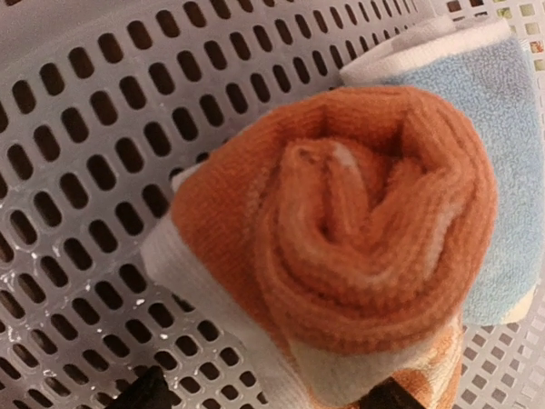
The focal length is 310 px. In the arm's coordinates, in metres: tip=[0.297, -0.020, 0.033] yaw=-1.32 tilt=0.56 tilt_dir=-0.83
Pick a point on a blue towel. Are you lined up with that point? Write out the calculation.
Blue towel: pixel (473, 64)
Spot straight below the gripper: (239, 355)
Offset right in the picture ≈ 0.055 m
Offset up in the picture ≈ 0.107 m
Picture right, in the arm's axes = (cos(yaw), sin(yaw)) = (cos(-1.32), sin(-1.32)) = (0.248, -0.969)
Picture up, in the arm's axes = (-sin(yaw), cos(yaw)) = (0.969, 0.248)
Move = offset right × picture right + offset up × picture up = 0.055 × (0.248, -0.969) + 0.107 × (0.969, 0.248) = (0.117, -0.027) m
New position = tip + move = (0.297, -0.020) + (0.117, -0.027) = (0.414, -0.047) m
Distance to move = √(0.117² + (-0.027)²) = 0.120 m
Lined up (within 0.02 m)? 0.120 ≥ 0.02, so no
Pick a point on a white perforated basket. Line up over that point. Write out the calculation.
White perforated basket: pixel (95, 97)
Spot straight below the gripper: (239, 355)
Offset right in the picture ≈ -0.045 m
Offset up in the picture ≈ 0.092 m
Picture right, in the arm's axes = (cos(yaw), sin(yaw)) = (cos(-1.32), sin(-1.32)) = (0.248, -0.969)
Picture up, in the arm's axes = (-sin(yaw), cos(yaw)) = (0.969, 0.248)
Move = offset right × picture right + offset up × picture up = -0.045 × (0.248, -0.969) + 0.092 × (0.969, 0.248) = (0.078, 0.066) m
New position = tip + move = (0.297, -0.020) + (0.078, 0.066) = (0.375, 0.046) m
Distance to move = √(0.078² + 0.066²) = 0.102 m
Already lined up (within 0.02 m)? 0.102 ≥ 0.02, so no
